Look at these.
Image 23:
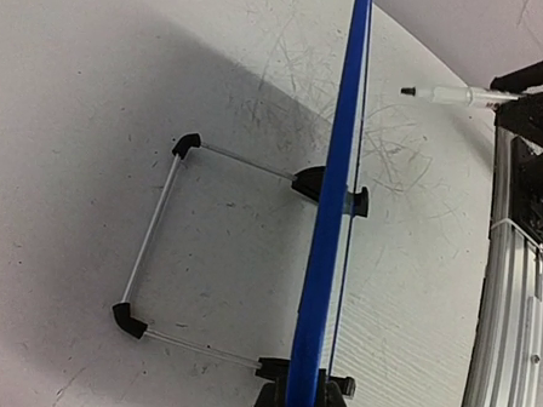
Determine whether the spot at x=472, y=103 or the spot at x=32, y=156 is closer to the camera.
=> the spot at x=472, y=103
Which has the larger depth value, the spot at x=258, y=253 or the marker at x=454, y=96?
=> the spot at x=258, y=253
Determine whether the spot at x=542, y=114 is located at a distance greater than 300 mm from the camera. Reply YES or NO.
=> NO
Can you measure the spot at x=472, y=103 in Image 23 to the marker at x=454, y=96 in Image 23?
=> around 10 mm
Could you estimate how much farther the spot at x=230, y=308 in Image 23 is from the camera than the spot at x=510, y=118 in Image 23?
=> around 105 mm
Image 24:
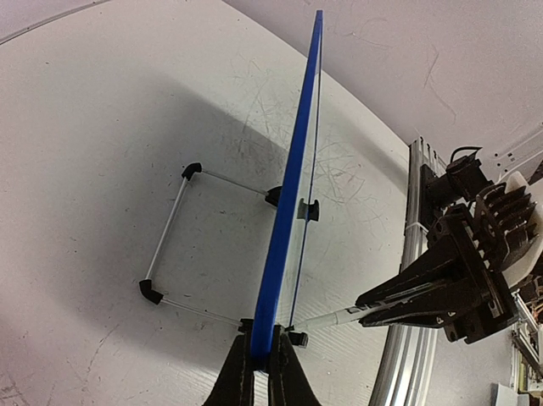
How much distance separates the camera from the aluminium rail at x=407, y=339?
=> around 341 mm
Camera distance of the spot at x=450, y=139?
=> around 625 mm
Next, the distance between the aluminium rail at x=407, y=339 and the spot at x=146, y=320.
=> around 341 mm
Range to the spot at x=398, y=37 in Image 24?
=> around 524 mm
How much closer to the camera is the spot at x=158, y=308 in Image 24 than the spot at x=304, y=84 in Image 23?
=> 188 mm
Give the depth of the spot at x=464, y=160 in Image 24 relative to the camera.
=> around 449 mm
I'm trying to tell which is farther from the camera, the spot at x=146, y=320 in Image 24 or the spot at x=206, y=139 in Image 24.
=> the spot at x=206, y=139 in Image 24
